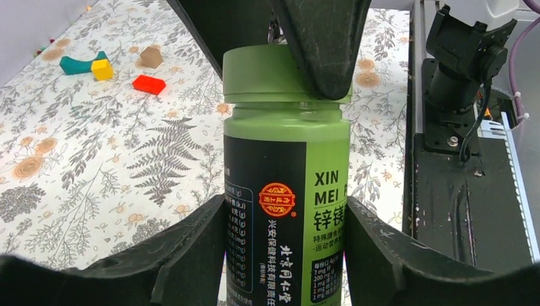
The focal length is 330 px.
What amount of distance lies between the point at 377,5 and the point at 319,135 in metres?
0.709

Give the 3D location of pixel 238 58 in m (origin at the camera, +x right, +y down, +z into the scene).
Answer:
(-0.010, -0.031, 0.111)

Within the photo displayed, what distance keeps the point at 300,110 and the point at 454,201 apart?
35.7 cm

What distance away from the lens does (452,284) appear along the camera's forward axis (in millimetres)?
47

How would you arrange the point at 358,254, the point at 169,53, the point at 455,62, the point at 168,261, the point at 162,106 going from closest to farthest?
the point at 168,261
the point at 358,254
the point at 455,62
the point at 162,106
the point at 169,53

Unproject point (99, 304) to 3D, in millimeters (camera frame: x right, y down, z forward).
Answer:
(-26, 23, 51)

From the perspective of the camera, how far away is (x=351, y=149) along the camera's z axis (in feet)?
1.499

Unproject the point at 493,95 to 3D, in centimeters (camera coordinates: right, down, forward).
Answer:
(34.6, -8.9, 49.3)

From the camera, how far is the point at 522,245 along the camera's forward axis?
34.4 centimetres

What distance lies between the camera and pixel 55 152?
511mm

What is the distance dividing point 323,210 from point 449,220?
327 millimetres

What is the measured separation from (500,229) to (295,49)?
382 millimetres

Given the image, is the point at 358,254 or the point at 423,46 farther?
the point at 423,46

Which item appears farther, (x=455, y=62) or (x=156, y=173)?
(x=156, y=173)

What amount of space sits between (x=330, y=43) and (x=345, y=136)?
0.034m

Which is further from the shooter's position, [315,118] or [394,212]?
[394,212]

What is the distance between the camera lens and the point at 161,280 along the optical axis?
7.1 cm

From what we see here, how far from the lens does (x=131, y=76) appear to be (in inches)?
24.11

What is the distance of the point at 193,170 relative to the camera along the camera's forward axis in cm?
46.2

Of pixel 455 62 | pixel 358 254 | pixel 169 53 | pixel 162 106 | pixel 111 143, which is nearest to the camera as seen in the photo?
pixel 358 254

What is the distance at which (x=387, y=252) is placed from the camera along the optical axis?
82mm

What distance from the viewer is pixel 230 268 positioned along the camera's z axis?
128 mm

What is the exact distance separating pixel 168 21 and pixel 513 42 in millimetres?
670
